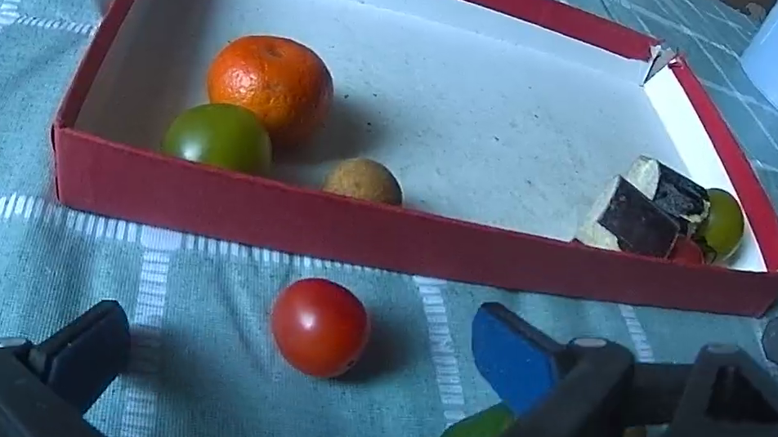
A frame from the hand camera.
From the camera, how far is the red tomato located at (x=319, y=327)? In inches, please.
I'd say 5.9 in.
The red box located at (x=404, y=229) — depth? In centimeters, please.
18.0 cm, roughly.
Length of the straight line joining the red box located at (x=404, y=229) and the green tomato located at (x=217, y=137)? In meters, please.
I get 0.062 m.
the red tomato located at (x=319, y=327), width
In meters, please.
Roughly 0.027 m.
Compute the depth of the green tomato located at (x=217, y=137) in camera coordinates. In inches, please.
I'd estimate 7.1 in.
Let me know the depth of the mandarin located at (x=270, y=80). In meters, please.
0.205 m, roughly.
